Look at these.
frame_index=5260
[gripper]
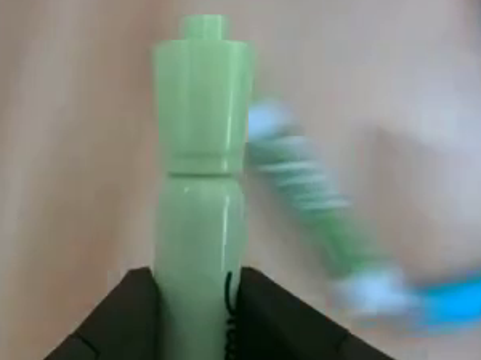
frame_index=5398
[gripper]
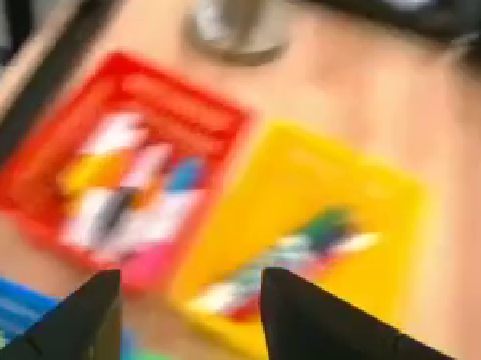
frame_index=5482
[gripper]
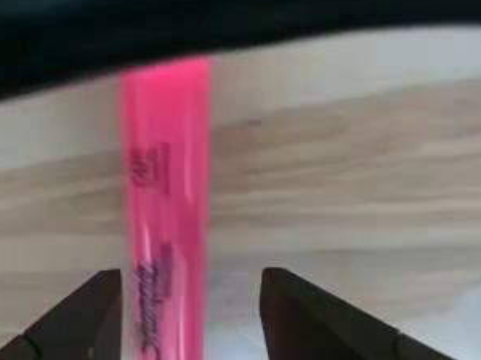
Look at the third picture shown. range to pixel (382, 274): 139 millimeters
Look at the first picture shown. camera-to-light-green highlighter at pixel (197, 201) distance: 92 millimeters
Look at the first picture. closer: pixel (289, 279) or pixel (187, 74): pixel (187, 74)
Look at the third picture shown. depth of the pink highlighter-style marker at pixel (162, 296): 114 millimeters
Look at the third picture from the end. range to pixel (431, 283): 231 millimeters
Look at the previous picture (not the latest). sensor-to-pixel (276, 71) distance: 472 millimeters
